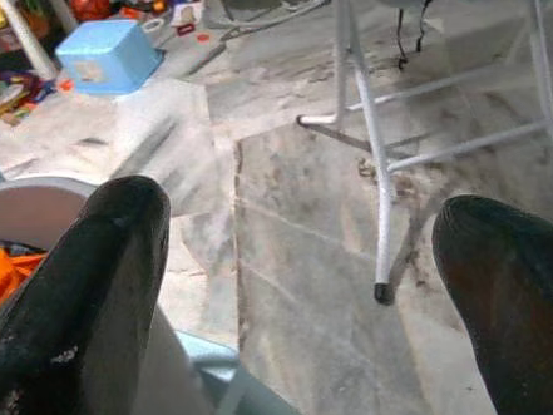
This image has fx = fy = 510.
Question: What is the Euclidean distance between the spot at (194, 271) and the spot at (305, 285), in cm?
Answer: I'd say 24.3cm.

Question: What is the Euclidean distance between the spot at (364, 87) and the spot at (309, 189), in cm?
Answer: I'd say 32.8cm.

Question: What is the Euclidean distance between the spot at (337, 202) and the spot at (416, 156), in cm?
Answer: I'd say 19.5cm.

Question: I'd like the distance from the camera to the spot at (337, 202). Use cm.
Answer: Estimated at 111.9cm.

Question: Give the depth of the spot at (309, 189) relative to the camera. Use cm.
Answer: The spot at (309, 189) sits about 116.3cm away.

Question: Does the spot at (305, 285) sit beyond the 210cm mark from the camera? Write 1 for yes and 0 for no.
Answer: 0

